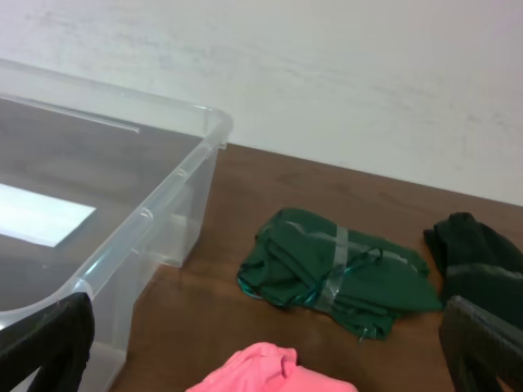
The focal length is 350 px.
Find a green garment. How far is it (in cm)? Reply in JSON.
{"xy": [289, 267], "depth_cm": 31.5}
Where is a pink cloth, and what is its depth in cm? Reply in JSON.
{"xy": [260, 369], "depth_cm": 23.2}
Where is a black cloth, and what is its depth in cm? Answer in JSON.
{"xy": [485, 268], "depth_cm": 37.3}
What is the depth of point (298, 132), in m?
0.601
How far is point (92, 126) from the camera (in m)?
0.367
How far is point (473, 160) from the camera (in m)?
0.591
